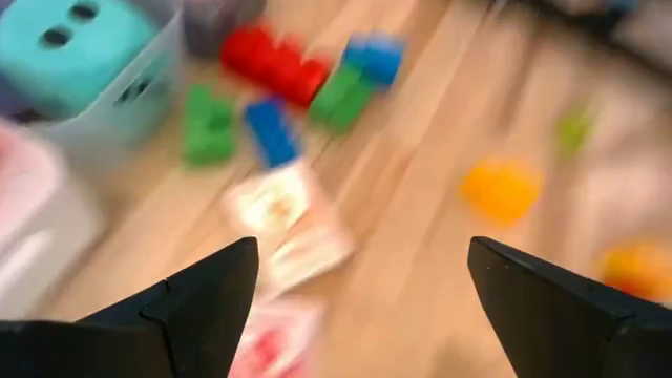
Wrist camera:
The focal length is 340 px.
If the arm carries something sideways from the green brick @ [208, 146] to the teal die @ [70, 40], which direction does it move across the picture, right or left? left
If the green brick @ [208, 146]'s image x-coordinate (increasing rightward) were mistakenly reported using the teal die @ [70, 40]'s, would the value be too small or too large? too small
In pixel coordinates where y counts downward from the top row, which of the teal die @ [70, 40] or the green brick @ [208, 146] has the larger y value? the green brick
If the picture loses rows of pixels from its bottom, does the green brick @ [208, 146] outlast the teal die @ [70, 40]? no
